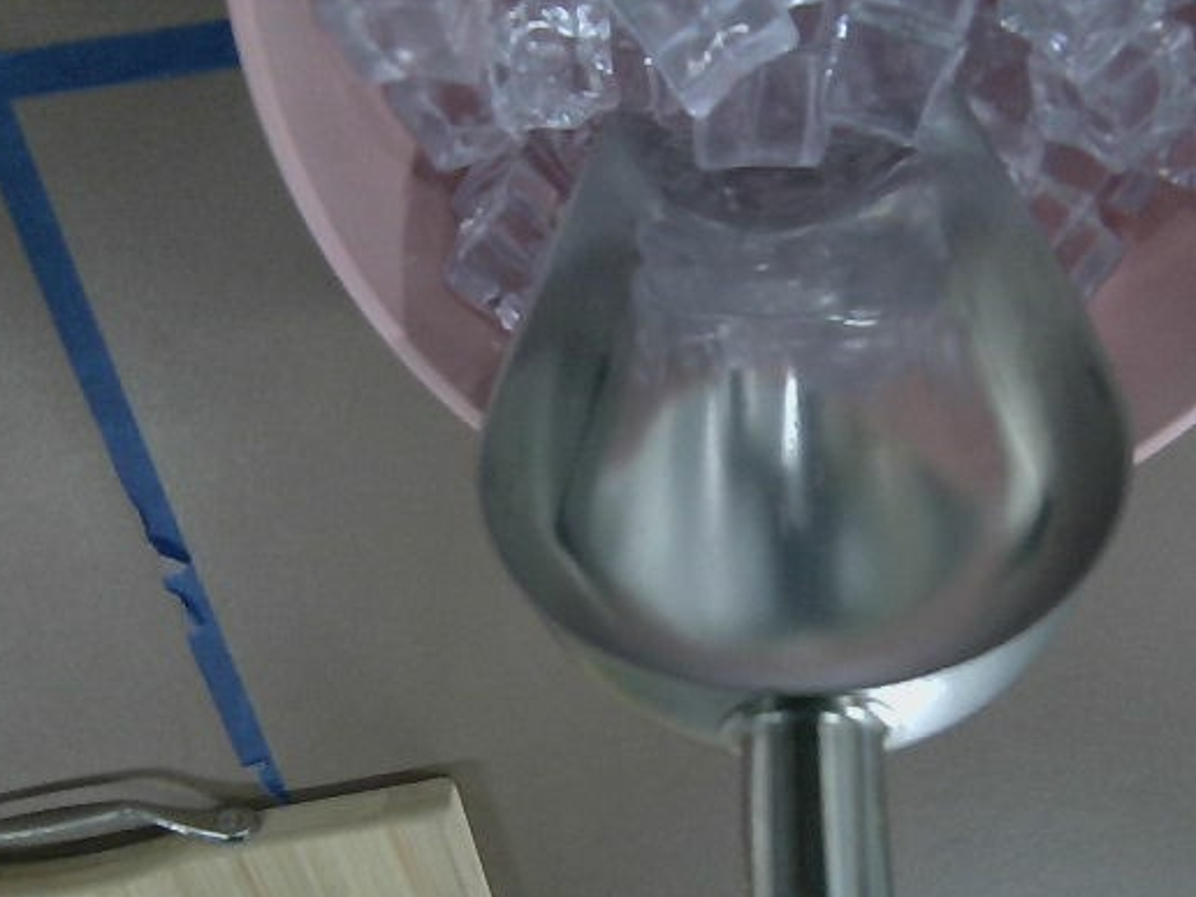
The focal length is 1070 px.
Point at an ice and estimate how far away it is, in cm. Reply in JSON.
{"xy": [552, 42], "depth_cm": 19.4}
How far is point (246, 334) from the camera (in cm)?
27.5
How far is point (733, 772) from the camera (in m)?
0.361
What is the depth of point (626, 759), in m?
0.353
